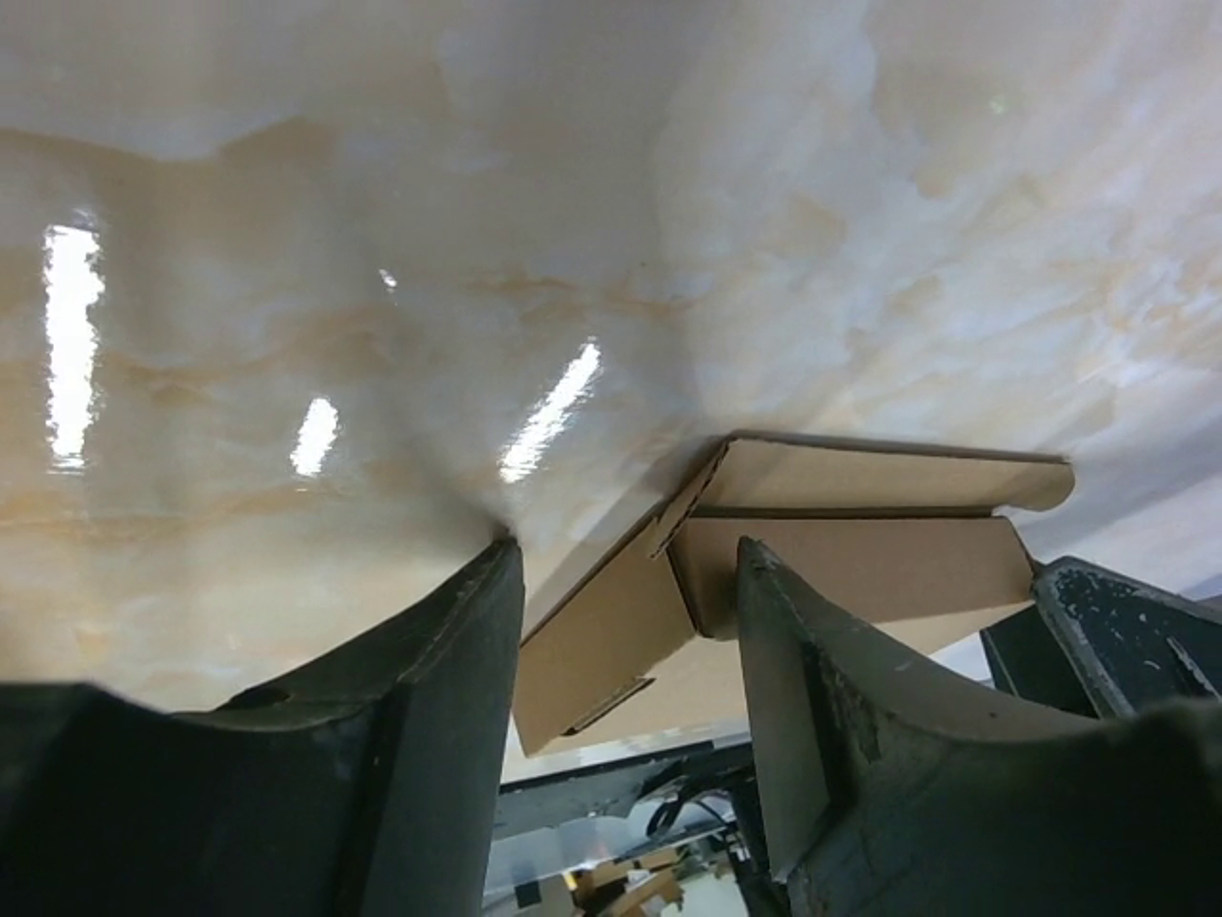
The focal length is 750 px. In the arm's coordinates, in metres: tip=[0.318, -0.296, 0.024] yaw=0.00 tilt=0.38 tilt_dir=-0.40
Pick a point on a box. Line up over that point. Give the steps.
Box: at (892, 530)
Where the gripper would land: (611, 521)
Error right in the picture ≈ 0.068 m
Error up in the picture ≈ -0.030 m
Picture right, in the arm's axes = (cos(yaw), sin(yaw)) = (cos(0.00), sin(0.00)) = (1.000, 0.000)
Picture up, in the arm's axes = (-sin(yaw), cos(yaw)) = (0.000, 1.000)
Move = error right × picture right + error up × picture up = 0.068 × (1.000, 0.000) + (-0.030) × (0.000, 1.000) = (0.068, -0.030) m
Target = tip + move = (0.318, -0.296) + (0.068, -0.030) = (0.386, -0.326) m
Length of the move = √(0.068² + (-0.030)²) = 0.074 m
Lined up before the move (within 0.02 m)? 0.074 ≥ 0.02, so no
